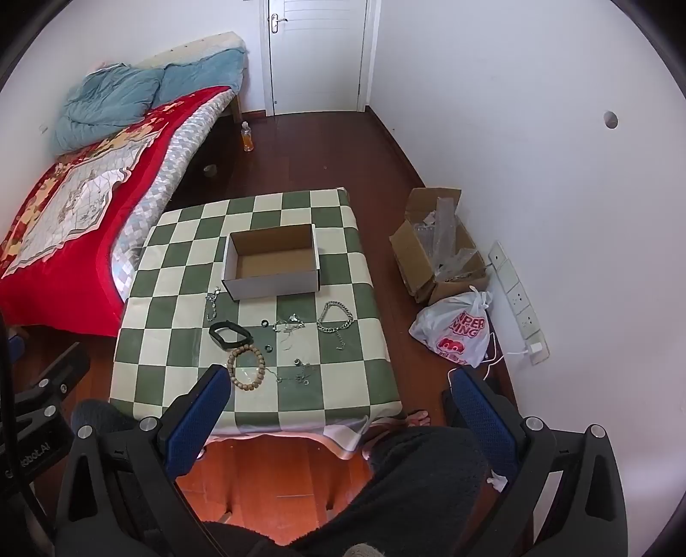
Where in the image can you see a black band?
(230, 335)

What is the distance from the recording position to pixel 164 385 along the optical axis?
0.398m

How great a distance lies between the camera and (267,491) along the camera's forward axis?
0.640 metres

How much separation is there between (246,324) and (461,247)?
2.950ft

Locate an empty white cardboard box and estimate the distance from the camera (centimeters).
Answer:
(275,283), 48.1 centimeters

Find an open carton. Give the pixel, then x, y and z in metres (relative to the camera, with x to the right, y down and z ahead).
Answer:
(437,253), at (0.406, -0.159, 1.051)

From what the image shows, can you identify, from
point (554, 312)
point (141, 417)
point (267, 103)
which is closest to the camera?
point (141, 417)

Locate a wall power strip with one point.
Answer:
(519,304)

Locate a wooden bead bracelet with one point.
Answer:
(245, 366)

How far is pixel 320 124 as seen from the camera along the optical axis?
1932 mm

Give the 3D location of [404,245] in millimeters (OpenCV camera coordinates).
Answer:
(250, -181, 1021)

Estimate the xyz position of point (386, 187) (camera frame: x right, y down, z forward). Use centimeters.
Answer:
(27.2, -61.5, 146.8)

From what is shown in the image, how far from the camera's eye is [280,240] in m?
0.553

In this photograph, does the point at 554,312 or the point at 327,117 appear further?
the point at 327,117

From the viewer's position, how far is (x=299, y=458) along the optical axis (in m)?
0.714

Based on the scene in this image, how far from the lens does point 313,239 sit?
507 millimetres

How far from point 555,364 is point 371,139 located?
75.79 inches

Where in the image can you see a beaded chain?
(211, 305)

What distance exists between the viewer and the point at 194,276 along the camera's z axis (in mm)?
534

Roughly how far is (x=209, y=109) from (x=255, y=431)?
5.323 feet

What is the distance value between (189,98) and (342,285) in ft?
6.007

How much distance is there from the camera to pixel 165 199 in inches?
29.14

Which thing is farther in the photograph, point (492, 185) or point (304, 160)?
point (304, 160)
